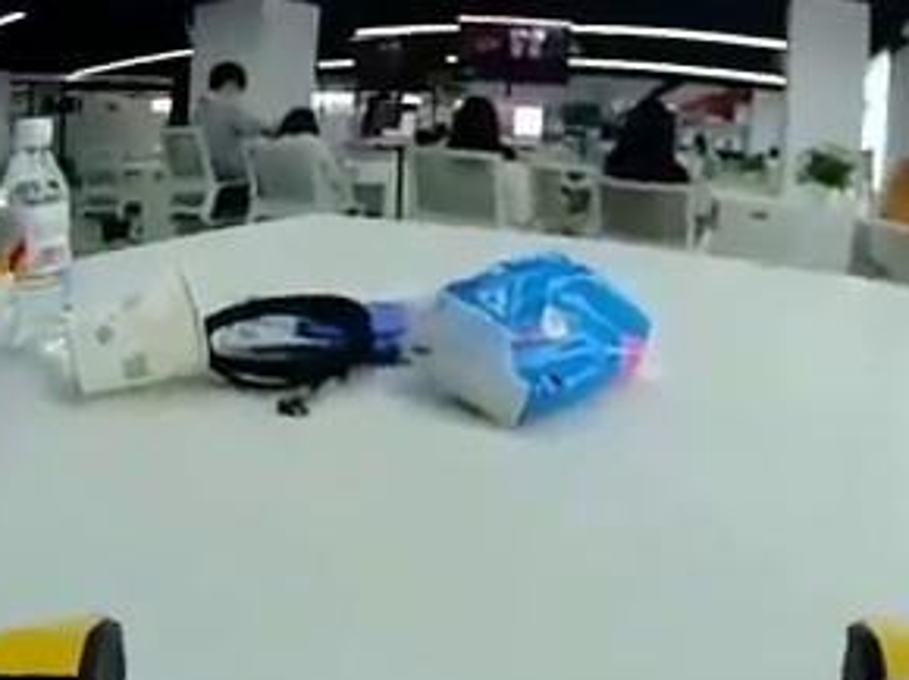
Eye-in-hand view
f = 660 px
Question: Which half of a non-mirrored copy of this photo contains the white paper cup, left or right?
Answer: left

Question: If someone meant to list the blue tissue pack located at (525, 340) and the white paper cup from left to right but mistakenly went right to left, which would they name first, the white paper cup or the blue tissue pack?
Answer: the blue tissue pack

